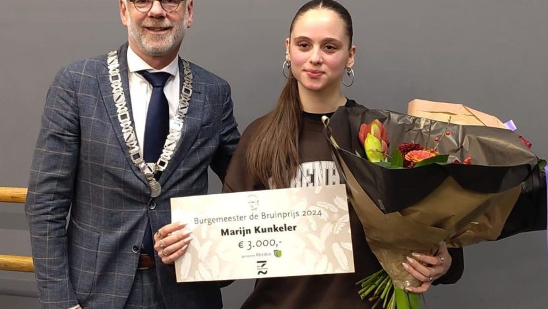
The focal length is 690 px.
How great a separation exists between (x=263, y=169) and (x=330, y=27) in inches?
13.2

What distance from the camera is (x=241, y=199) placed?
147cm

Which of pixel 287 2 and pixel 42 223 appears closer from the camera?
pixel 42 223

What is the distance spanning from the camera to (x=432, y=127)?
1402 millimetres

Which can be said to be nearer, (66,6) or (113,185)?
(113,185)

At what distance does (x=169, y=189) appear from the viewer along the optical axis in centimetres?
156

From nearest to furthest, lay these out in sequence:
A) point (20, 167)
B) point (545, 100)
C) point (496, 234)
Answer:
point (496, 234), point (545, 100), point (20, 167)

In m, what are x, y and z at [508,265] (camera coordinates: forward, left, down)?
(1.99, -0.67, 0.32)

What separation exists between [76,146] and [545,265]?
4.37 ft

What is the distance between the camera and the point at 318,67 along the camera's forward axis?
147 centimetres

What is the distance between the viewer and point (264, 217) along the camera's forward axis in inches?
57.6

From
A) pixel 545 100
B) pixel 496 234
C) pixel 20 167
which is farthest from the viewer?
pixel 20 167

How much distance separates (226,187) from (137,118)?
26 cm

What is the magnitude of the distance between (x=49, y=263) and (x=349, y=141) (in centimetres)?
71

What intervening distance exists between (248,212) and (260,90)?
710 mm

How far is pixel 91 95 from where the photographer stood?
1529 millimetres

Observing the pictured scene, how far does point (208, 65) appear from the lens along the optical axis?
213cm

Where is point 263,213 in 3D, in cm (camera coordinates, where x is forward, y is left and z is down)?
(146, 2, 13)

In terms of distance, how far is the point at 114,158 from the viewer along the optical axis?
1.51 metres

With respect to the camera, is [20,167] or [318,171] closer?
[318,171]

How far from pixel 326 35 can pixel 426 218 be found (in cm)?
45

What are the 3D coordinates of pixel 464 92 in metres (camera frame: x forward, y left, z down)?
(1.96, -0.53, -0.17)

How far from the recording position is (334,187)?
144 centimetres
